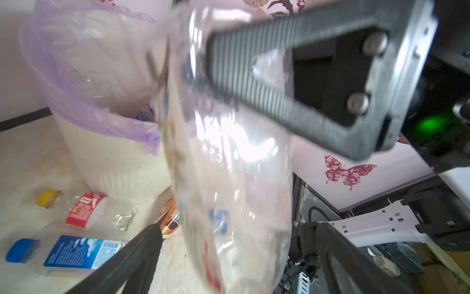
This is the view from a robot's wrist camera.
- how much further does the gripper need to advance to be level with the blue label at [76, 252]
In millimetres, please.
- approximately 105 millimetres
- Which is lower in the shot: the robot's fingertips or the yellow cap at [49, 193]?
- the robot's fingertips
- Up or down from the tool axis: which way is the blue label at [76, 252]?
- down
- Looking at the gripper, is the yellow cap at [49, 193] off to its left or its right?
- left
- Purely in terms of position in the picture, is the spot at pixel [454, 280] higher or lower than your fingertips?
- lower
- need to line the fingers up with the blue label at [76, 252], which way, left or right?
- left
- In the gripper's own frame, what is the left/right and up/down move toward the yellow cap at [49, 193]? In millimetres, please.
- 345 millimetres to the left, 131 millimetres down
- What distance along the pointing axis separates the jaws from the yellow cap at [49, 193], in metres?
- approximately 0.173 metres
